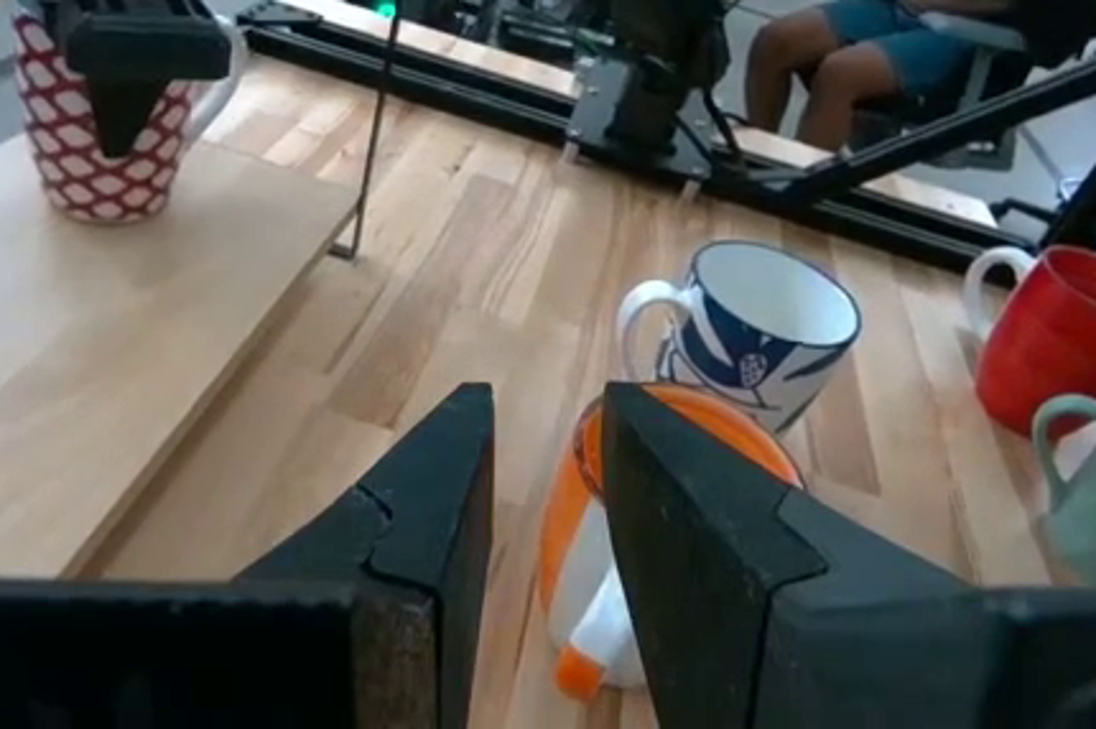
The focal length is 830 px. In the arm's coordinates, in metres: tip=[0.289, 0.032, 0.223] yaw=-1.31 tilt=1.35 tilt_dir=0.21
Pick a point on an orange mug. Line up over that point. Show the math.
Orange mug: pixel (569, 534)
Where the gripper would land: below the picture
Error right in the picture ≈ 0.055 m
Error up in the picture ≈ 0.119 m
Picture right, in the arm's axes = (cos(yaw), sin(yaw)) = (cos(-1.31), sin(-1.31)) = (0.258, -0.966)
Picture up, in the arm's axes = (-sin(yaw), cos(yaw)) = (0.966, 0.258)
Move = error right * picture right + error up * picture up = 0.055 * (0.258, -0.966) + 0.119 * (0.966, 0.258) = (0.129, -0.022) m
New position = tip + move = (0.289, 0.032) + (0.129, -0.022) = (0.418, 0.010) m
Length of the move = sqrt(0.129^2 + (-0.022)^2) = 0.131 m
Lined up before the move (within 0.02 m)? 0.131 >= 0.02, so no
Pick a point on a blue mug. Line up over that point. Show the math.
Blue mug: pixel (727, 358)
Where the gripper would land: below the picture
Error right in the picture ≈ 0.136 m
Error up in the picture ≈ 0.223 m
Picture right, in the arm's axes = (cos(yaw), sin(yaw)) = (cos(-1.31), sin(-1.31)) = (0.258, -0.966)
Picture up, in the arm's axes = (-sin(yaw), cos(yaw)) = (0.966, 0.258)
Move = error right * picture right + error up * picture up = 0.136 * (0.258, -0.966) + 0.223 * (0.966, 0.258) = (0.251, -0.074) m
New position = tip + move = (0.289, 0.032) + (0.251, -0.074) = (0.540, -0.042) m
Length of the move = sqrt(0.251^2 + (-0.074)^2) = 0.262 m
Lined up before the move (within 0.02 m)? 0.262 >= 0.02, so no
